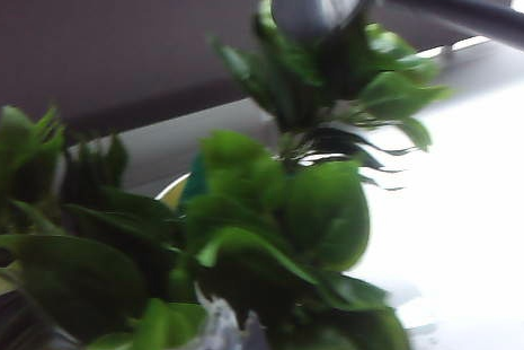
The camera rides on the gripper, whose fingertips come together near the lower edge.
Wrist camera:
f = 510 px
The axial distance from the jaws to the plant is 108 mm.
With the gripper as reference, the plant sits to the left.
